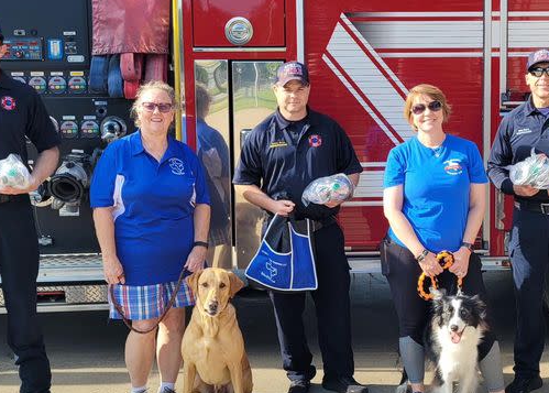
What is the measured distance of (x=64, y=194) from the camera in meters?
4.70

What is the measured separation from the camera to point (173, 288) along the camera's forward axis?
3.87 meters

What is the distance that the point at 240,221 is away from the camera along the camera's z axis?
15.3 feet

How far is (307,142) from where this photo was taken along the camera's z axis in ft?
13.2

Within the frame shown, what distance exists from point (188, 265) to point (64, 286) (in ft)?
4.07

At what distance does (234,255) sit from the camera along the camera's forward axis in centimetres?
471

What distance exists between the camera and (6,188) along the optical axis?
11.7ft

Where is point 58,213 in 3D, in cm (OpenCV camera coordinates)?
(-146, 11, 499)

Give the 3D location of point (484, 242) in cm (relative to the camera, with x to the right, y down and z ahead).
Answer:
(136, 30, 484)

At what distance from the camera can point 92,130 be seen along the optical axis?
490 centimetres

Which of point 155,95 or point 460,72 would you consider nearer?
point 155,95

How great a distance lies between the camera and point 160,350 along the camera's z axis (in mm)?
3962

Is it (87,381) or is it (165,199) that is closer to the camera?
(165,199)

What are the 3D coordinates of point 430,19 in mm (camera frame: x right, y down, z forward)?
(964, -1093, 4628)

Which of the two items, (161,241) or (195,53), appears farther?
(195,53)

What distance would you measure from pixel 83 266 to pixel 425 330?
2196 mm

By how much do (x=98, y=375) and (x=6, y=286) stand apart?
3.59 feet

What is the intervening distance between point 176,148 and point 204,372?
1.17m

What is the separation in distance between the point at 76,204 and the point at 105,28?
1129mm

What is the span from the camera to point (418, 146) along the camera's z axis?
3.79 metres

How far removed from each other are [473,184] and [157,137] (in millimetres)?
1615
